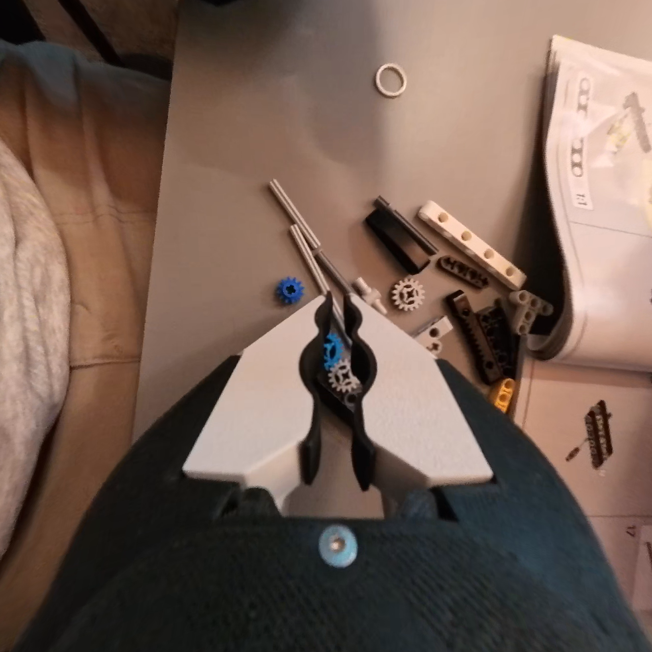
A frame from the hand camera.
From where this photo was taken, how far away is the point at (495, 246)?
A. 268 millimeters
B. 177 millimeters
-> B.
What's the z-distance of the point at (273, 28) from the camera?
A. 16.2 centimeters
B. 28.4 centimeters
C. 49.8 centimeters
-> A.
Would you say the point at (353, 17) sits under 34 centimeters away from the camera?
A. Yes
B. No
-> A.
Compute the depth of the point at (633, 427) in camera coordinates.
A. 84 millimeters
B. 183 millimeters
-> B.
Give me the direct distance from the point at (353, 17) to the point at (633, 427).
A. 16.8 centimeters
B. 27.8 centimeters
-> B.
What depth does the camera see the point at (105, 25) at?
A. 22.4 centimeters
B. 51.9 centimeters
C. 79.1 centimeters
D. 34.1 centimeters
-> C.
